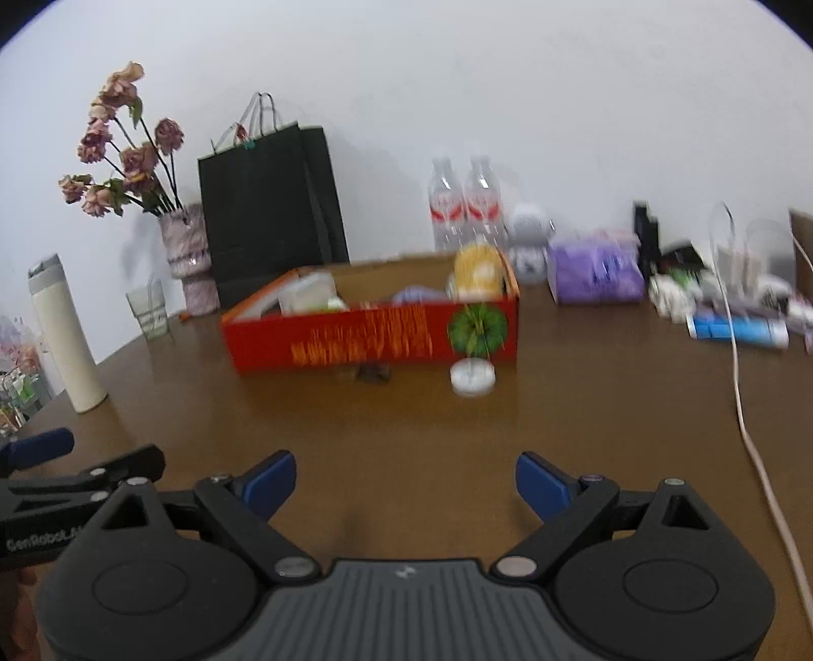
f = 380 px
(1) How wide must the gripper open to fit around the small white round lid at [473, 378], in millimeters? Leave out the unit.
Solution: 42
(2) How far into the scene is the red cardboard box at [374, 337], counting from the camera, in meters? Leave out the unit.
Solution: 0.376
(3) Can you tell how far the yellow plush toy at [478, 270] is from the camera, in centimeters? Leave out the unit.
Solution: 40.4
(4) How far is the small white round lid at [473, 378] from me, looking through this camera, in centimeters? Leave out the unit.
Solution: 33.7
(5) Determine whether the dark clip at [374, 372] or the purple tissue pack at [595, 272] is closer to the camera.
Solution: dark clip
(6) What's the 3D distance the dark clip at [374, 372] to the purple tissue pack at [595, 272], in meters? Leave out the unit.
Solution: 0.339
